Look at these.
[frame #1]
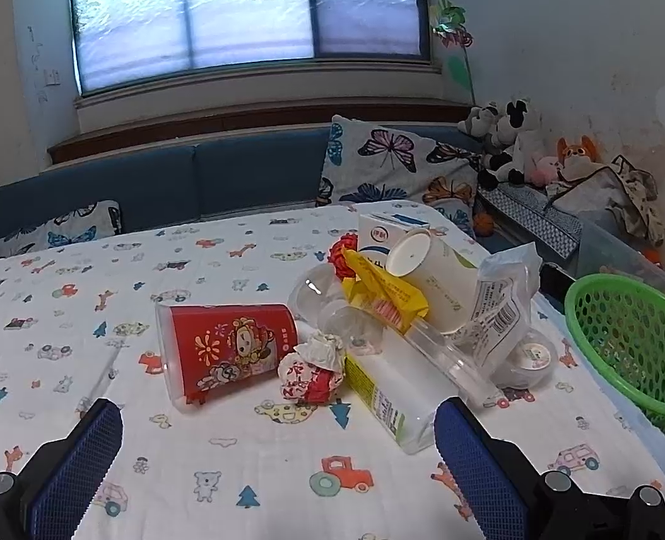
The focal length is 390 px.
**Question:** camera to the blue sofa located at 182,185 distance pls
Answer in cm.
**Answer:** Around 132.1 cm.

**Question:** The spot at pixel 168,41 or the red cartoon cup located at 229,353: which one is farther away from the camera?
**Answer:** The spot at pixel 168,41.

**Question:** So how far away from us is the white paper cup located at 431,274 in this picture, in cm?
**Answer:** Around 31.1 cm.

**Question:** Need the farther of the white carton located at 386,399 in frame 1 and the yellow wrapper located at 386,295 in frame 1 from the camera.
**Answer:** The yellow wrapper.

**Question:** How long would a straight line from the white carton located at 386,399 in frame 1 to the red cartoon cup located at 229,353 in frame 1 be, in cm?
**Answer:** Around 12.7 cm.

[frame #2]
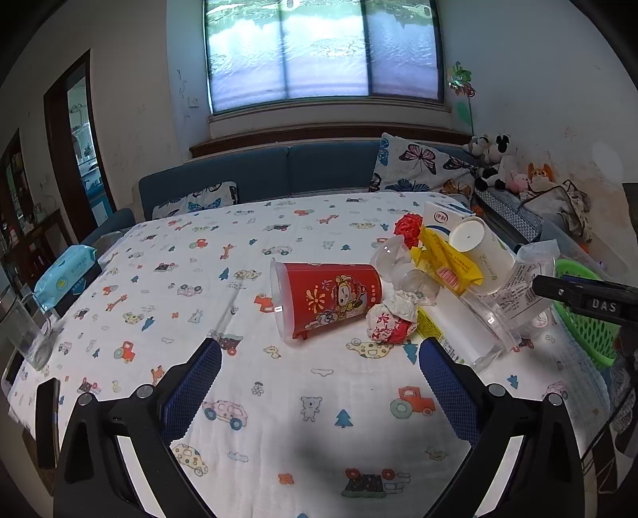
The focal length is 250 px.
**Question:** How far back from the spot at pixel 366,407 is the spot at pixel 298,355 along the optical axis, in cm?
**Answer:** Around 5.3 cm.

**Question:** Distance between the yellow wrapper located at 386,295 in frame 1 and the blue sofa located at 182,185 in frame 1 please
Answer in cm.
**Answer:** Around 120.3 cm.

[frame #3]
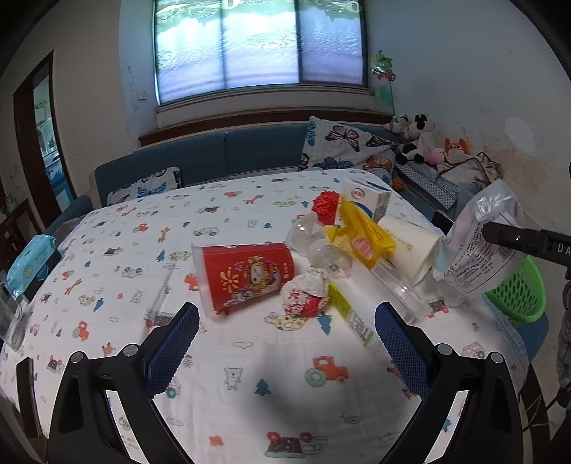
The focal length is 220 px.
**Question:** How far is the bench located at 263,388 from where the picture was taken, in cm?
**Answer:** Around 18.3 cm.

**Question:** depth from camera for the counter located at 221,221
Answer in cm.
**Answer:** Around 42.8 cm.

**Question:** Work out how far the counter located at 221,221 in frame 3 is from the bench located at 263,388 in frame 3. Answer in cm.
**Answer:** Around 32.6 cm.

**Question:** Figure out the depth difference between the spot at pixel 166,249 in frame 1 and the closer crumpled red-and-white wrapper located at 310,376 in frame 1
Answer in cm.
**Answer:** Around 29.7 cm.

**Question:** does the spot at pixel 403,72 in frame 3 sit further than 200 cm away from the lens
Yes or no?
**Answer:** No.

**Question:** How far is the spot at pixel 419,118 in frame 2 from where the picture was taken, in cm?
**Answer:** Around 163.4 cm.

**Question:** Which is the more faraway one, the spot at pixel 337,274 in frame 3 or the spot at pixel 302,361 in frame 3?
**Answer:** The spot at pixel 337,274 in frame 3.

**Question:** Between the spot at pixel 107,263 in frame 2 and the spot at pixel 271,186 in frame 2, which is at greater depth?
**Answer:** The spot at pixel 271,186 in frame 2.

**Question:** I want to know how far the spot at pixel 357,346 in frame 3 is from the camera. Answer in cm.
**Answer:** Around 21.4 cm.

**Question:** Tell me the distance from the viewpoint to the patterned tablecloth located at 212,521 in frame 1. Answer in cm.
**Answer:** Around 20.9 cm.

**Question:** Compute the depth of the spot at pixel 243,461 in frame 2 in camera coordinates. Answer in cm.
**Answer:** Around 15.9 cm.

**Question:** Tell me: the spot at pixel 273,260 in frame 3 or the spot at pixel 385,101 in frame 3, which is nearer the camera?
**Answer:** The spot at pixel 273,260 in frame 3.

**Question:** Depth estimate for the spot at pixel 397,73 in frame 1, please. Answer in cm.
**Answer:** Around 198.0 cm.

